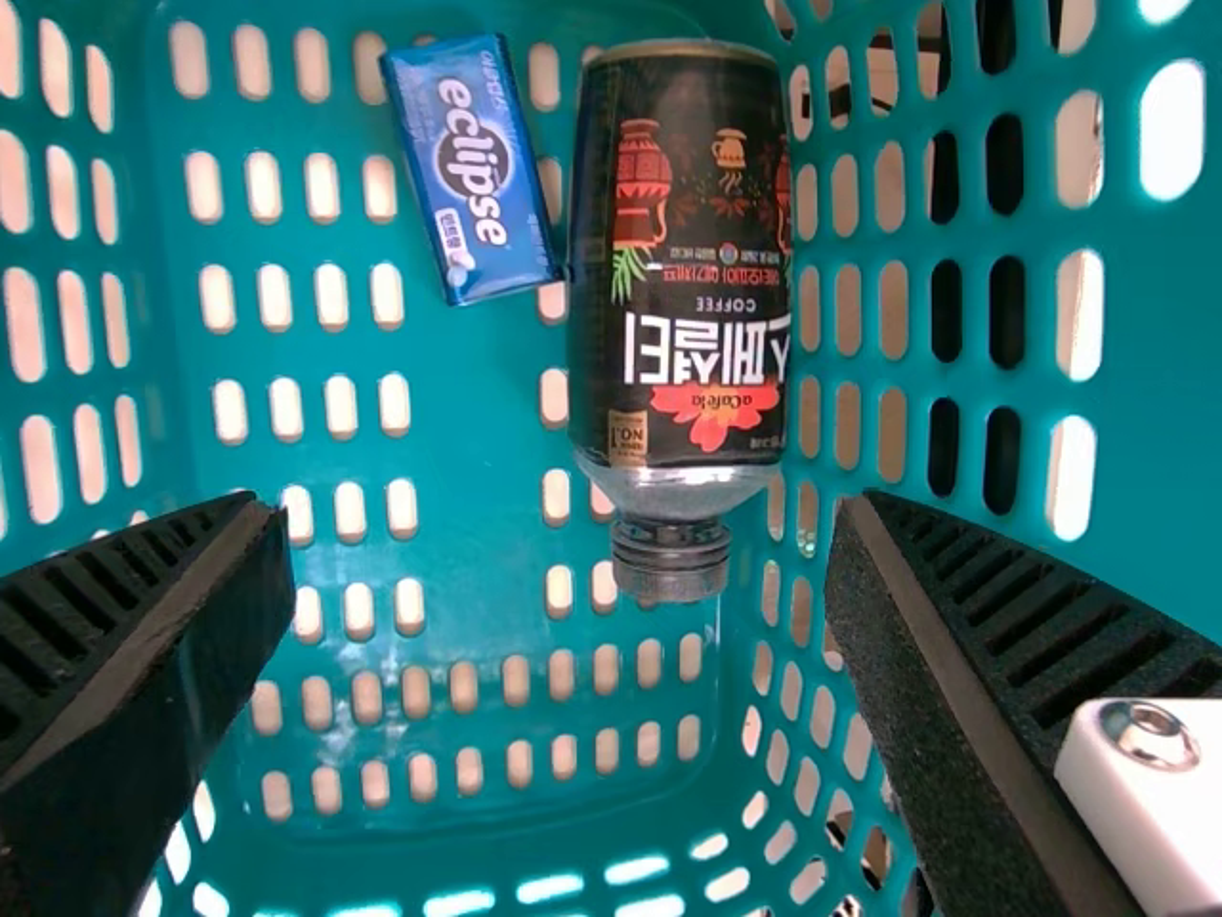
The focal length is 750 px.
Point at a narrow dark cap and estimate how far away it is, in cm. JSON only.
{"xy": [669, 562], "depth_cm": 23.4}
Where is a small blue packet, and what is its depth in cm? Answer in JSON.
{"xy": [472, 170], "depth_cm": 22.3}
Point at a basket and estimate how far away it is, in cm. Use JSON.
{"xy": [478, 734], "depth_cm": 29.1}
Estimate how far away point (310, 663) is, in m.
0.270
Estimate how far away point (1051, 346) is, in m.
0.152
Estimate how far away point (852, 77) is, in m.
0.196
